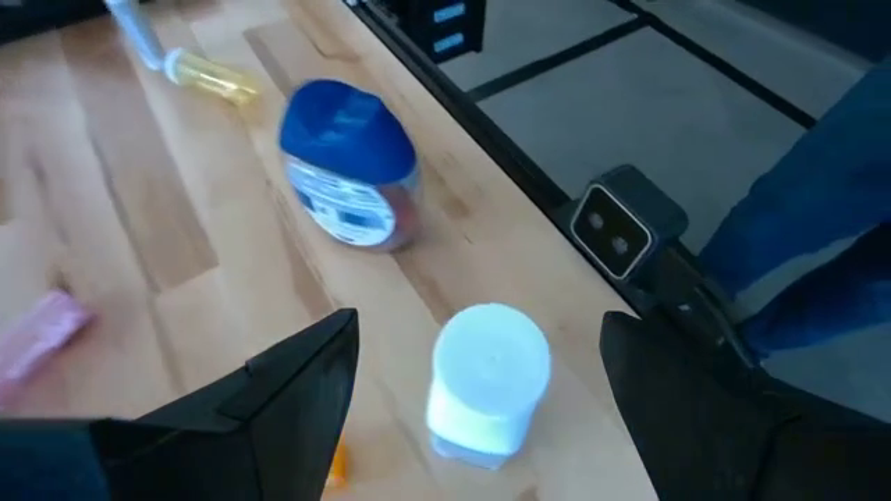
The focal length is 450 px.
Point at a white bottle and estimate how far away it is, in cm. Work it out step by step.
Position in the image: (490, 352)
Edge pixels: (433, 368), (539, 400)
Span in pixels = √((539 - 433)² + (400 - 368)²) = 111 px
Actual span ≈ 3.6 cm
Distance from the camera = focal length × actual span / span in pixels = 450 × 3.6 / 111 = 14.6 cm
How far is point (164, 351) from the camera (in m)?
0.240
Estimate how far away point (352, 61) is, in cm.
36.8
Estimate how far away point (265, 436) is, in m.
0.061
